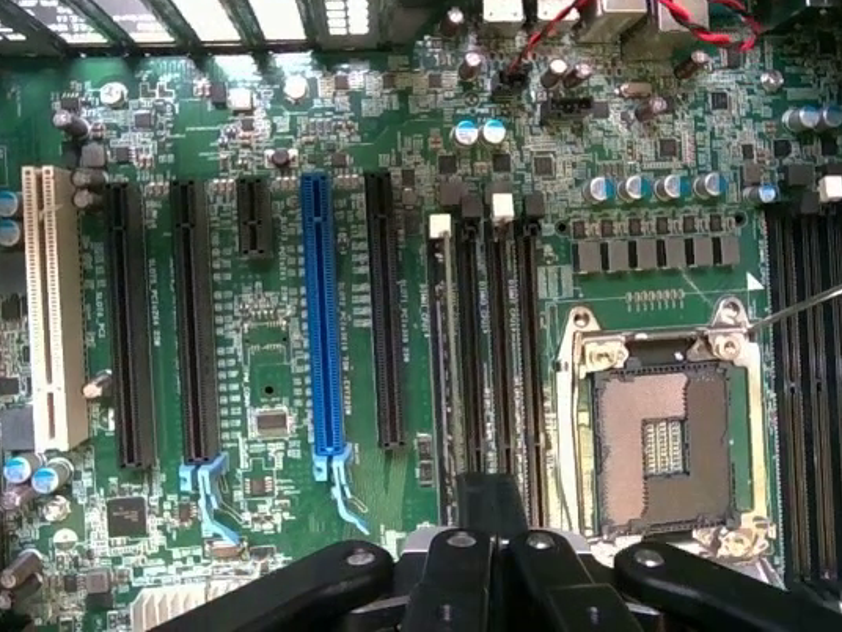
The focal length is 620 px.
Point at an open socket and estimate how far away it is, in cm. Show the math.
Location: (663, 434)
Opposite edges: (553, 424), (761, 424)
Span in pixels = 761 - 553 = 208 px
Real span ~ 7.8 cm
Depth = focal length * real span / span in pixels = 620 * 7.8 / 208 = 23.2 cm
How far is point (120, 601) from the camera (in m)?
0.199
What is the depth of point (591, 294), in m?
0.217
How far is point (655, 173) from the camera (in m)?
0.221
